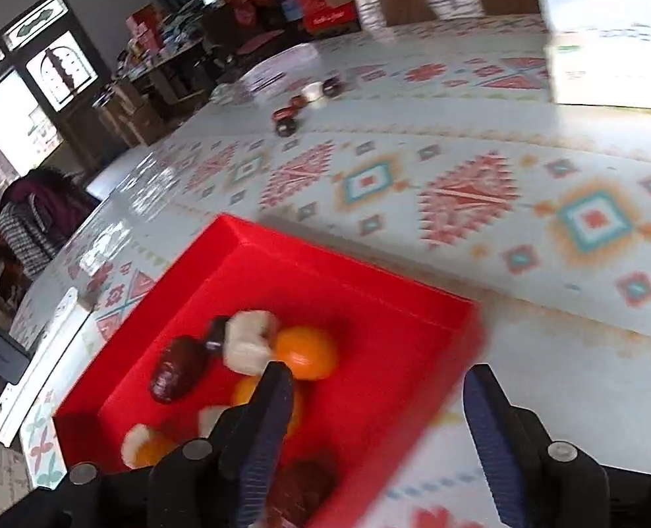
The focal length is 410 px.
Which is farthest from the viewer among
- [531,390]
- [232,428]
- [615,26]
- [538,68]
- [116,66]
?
[116,66]

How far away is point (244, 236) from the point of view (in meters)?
0.33

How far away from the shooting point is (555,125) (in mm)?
276

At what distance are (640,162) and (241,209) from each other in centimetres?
35.4

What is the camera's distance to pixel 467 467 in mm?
153

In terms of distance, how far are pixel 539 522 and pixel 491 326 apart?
5.75 inches

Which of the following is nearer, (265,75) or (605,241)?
(605,241)

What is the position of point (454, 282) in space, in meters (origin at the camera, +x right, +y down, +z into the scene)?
(0.074, 0.011, 0.224)

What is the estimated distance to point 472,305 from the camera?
0.17 metres

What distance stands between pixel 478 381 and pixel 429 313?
10.7 cm

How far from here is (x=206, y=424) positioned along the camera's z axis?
19.7cm

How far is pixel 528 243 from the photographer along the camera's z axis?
216mm

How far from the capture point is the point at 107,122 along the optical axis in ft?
13.39

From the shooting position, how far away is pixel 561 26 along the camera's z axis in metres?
0.25

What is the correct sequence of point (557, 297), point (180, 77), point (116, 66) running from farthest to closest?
point (116, 66) → point (180, 77) → point (557, 297)

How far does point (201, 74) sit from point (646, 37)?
12.955 feet

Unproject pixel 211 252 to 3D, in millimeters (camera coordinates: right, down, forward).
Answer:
(-96, -10, 332)

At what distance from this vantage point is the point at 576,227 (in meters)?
0.21

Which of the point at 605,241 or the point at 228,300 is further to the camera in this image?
the point at 228,300

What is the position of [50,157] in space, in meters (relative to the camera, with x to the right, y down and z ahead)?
(-3.331, -1.253, 3.901)

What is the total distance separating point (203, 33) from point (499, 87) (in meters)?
3.50

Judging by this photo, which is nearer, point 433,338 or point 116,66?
point 433,338

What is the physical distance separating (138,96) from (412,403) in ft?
14.99
